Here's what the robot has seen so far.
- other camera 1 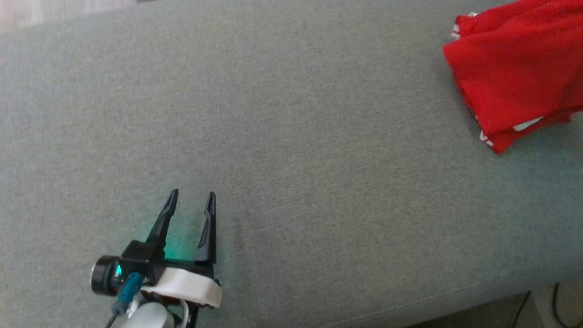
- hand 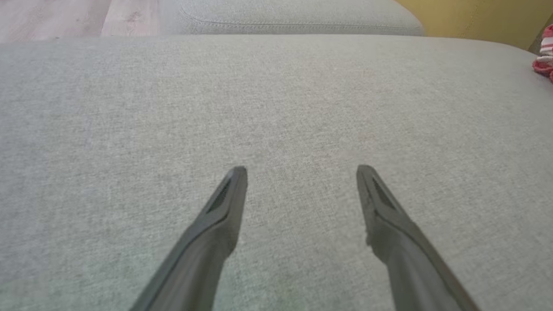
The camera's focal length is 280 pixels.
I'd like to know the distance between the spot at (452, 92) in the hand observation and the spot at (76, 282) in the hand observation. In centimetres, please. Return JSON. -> {"estimate_cm": 29.9}
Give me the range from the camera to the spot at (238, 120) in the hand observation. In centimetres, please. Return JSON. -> {"estimate_cm": 18.4}
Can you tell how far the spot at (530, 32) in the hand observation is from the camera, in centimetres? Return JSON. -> {"estimate_cm": 62.5}
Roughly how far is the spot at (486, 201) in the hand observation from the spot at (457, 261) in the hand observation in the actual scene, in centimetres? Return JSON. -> {"estimate_cm": 5.3}
